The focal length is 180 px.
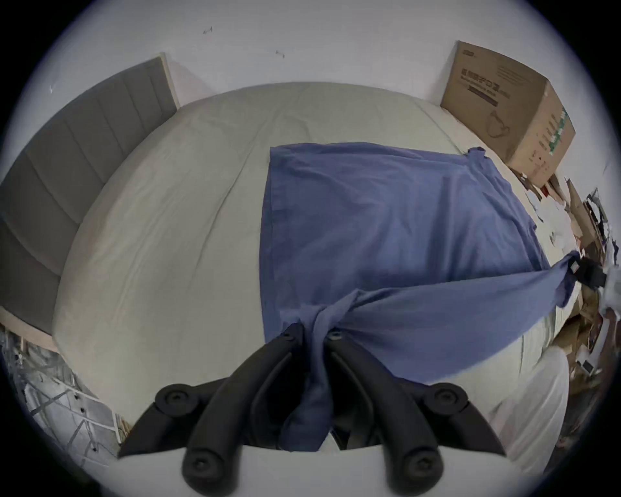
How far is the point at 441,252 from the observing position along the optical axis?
17.6 cm

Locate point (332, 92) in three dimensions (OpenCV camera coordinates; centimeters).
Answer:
(8.2, -60.2, 53.4)

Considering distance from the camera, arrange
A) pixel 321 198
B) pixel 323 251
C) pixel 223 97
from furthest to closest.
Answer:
pixel 223 97 > pixel 321 198 > pixel 323 251

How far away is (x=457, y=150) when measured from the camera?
1.157ft

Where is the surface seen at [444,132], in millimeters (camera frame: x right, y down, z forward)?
(438, -385, 417)

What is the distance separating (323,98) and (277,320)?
651 mm

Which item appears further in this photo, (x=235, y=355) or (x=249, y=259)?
(x=249, y=259)

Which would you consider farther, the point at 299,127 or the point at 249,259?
the point at 299,127

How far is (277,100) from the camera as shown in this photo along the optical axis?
467 mm

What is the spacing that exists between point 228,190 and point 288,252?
0.465ft

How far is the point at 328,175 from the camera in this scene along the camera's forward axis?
0.801ft

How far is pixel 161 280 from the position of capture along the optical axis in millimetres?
171

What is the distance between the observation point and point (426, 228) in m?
0.195

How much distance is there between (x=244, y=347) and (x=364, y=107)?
64.9 centimetres

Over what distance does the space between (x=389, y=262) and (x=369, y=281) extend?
3.0cm

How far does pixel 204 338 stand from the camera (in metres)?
0.145

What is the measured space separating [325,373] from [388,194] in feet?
0.729

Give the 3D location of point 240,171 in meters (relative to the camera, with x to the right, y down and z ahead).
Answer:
(-0.112, -0.125, 0.264)

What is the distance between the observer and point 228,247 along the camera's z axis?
0.638 ft

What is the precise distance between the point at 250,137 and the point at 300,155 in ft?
0.477

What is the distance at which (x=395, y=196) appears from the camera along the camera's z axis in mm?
226

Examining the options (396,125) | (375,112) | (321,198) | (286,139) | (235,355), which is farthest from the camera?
(375,112)

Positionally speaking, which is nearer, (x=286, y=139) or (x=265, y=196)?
(x=265, y=196)
